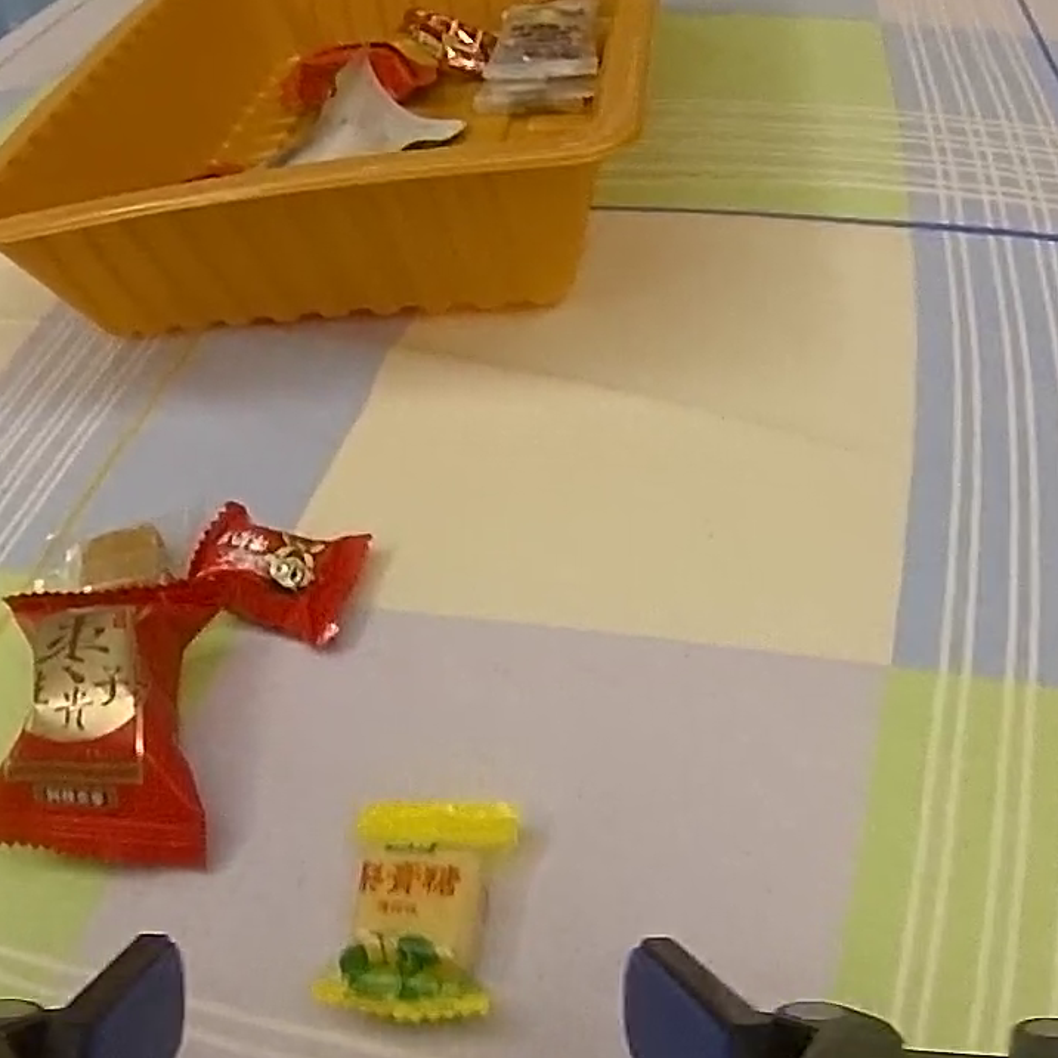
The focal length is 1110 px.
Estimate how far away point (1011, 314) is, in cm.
26.5
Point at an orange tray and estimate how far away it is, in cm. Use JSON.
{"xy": [244, 262], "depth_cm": 29.6}
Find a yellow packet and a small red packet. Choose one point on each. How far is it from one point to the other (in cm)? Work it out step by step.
Yellow packet: at (408, 962), depth ~ 19.1 cm
Small red packet: at (285, 582), depth ~ 24.7 cm
Offset across the image ~ 7.7 cm
Depth offset = 24.7 - 19.1 = 5.6 cm
Straight-line distance = sqrt(offset across the image**2 + depth offset**2) = sqrt(7.7**2 + 5.6**2) = 9.5 cm
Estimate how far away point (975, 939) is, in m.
0.177
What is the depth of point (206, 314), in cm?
32.7
